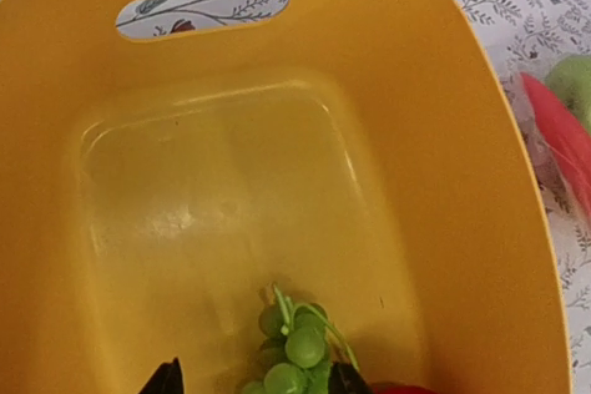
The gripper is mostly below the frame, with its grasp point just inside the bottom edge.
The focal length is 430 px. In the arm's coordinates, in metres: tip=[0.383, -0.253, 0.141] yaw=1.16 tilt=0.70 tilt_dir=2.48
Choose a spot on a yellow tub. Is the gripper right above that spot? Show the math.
Yellow tub: pixel (326, 148)
Spot straight below the gripper: (207, 316)
Gap right in the picture ≈ 0.072 m
Gap up in the picture ≈ 0.098 m
Picture right, in the arm's axes = (cos(yaw), sin(yaw)) = (cos(1.16), sin(1.16)) = (0.399, 0.917)
Picture up, in the arm's axes = (-sin(yaw), cos(yaw)) = (-0.917, 0.399)
Move = gap right * picture right + gap up * picture up = 0.072 * (0.399, 0.917) + 0.098 * (-0.917, 0.399) = (-0.061, 0.105) m
New position = tip + move = (0.383, -0.253) + (-0.061, 0.105) = (0.322, -0.148) m
Distance to move = sqrt((-0.061)^2 + 0.105^2) = 0.121 m
Lined up (within 0.02 m)? 0.121 >= 0.02, so no
